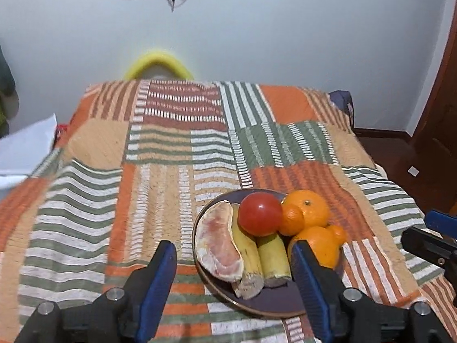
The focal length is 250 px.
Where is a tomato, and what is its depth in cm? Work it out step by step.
Pixel: (260, 210)
Endpoints: (238, 214), (282, 214)
Span in the image = 282 - 238 = 44 px
Actual span ≈ 4.6 cm
Depth = focal length × actual span / span in the image = 250 × 4.6 / 44 = 26.1 cm
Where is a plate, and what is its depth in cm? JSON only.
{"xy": [278, 302], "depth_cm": 24.3}
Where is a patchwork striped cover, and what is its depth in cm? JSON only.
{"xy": [145, 152], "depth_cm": 41.3}
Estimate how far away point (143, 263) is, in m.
0.258
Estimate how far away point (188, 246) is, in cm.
28.9
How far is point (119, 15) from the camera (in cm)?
92.2
